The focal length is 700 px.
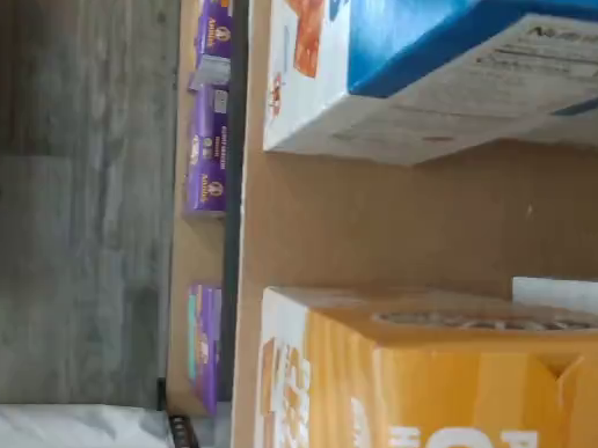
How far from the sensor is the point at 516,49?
143 millimetres

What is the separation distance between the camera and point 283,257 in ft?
1.063

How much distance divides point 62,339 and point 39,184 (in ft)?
0.717

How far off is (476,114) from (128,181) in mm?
864

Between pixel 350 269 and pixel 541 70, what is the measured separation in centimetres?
18.4

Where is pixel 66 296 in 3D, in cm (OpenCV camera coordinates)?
(-32.5, 10.2, 99.6)

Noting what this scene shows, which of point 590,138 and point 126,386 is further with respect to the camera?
point 126,386

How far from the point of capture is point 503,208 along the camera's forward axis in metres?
0.349

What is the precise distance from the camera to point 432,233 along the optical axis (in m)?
0.340

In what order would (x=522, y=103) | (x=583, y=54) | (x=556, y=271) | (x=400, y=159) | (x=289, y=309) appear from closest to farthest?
1. (x=583, y=54)
2. (x=522, y=103)
3. (x=289, y=309)
4. (x=400, y=159)
5. (x=556, y=271)

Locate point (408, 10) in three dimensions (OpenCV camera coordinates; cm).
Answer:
(2.4, -4.6, 15.1)

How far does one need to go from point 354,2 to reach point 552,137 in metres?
0.171

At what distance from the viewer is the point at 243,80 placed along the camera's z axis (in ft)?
1.154

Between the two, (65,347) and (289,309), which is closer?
(289,309)

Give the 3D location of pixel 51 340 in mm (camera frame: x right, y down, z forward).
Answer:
(-344, 163, 989)

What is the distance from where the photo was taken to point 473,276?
1.130 ft

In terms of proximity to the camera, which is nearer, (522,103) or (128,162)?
(522,103)

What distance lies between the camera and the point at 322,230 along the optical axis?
32.8cm

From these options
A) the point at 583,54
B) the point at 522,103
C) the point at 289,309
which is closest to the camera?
the point at 583,54

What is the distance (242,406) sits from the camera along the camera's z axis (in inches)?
12.57

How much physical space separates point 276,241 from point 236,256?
0.126 ft

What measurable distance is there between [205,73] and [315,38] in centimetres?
65.2

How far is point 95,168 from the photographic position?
39.77 inches
